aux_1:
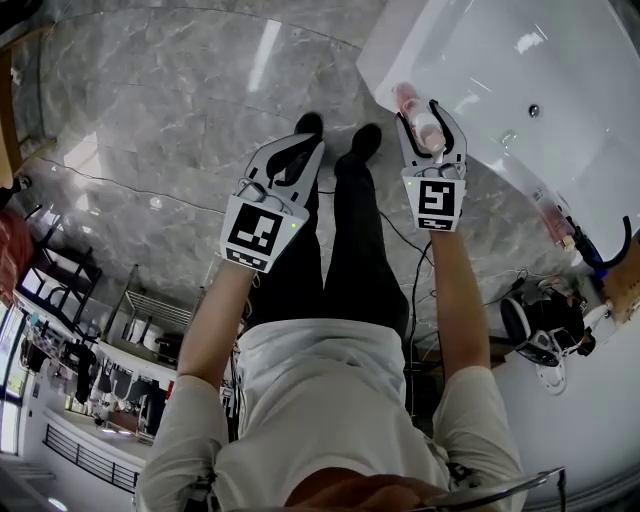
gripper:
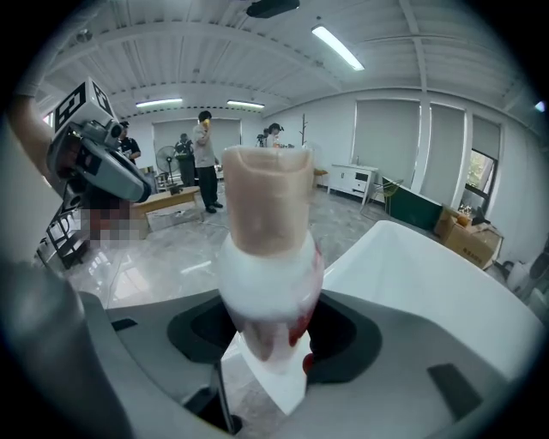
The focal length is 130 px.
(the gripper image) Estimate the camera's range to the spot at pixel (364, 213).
roughly 2.19 m
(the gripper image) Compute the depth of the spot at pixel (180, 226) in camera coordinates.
roughly 1.62 m
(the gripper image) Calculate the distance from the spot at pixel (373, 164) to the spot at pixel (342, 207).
roughly 1.62 m
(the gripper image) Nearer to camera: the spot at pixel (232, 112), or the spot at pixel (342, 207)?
the spot at pixel (342, 207)
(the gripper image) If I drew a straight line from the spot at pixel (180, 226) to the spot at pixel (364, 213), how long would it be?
roughly 3.13 m
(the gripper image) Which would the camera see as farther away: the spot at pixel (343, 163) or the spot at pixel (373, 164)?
the spot at pixel (343, 163)
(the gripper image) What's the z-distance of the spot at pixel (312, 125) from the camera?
roughly 3.42 m
